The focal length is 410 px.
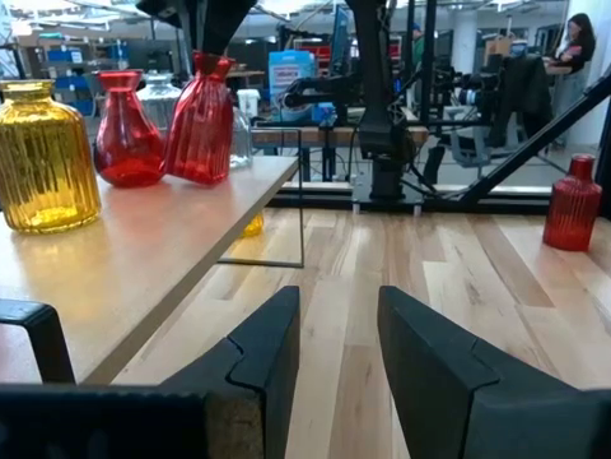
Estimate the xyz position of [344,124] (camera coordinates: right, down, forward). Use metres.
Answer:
(0.179, -0.484, 1.908)

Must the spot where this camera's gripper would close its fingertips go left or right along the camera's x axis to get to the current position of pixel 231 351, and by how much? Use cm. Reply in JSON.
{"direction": "left", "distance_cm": 2.3}

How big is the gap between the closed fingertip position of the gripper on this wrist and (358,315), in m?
0.341

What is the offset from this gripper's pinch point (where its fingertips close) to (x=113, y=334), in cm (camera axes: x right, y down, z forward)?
(-8.9, 2.3, 5.8)

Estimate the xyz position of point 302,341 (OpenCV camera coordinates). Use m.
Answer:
(-0.003, 0.109, 0.401)

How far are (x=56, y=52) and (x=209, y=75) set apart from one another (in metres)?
4.684

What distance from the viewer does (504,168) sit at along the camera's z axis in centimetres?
69.8

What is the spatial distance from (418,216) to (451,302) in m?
0.291

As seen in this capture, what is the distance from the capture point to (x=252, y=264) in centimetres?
56.2

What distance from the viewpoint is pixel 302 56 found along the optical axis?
1973 millimetres

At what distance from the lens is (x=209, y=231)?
0.904 feet

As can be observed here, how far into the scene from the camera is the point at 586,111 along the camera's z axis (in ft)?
2.103

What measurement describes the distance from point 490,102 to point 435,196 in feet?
5.720

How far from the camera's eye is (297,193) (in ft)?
2.694

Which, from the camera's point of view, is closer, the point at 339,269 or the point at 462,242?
the point at 339,269

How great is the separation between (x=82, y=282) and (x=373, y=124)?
56.1 cm

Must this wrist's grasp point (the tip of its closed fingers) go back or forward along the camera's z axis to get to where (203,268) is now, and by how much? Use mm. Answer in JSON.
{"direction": "forward", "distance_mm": 132}

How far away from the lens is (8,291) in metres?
0.204

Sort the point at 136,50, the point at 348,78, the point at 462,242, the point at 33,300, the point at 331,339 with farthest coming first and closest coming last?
the point at 136,50 > the point at 348,78 > the point at 462,242 > the point at 331,339 > the point at 33,300

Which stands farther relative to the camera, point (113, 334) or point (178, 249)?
point (178, 249)

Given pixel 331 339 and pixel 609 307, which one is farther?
pixel 609 307

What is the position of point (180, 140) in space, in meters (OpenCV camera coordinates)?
(-0.109, -0.077, 0.358)

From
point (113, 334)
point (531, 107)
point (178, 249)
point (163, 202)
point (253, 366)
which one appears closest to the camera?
point (253, 366)

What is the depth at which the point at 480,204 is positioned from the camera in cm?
72.8

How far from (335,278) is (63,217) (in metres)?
0.323

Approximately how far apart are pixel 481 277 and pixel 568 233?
6.64 inches

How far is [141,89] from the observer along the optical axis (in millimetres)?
452
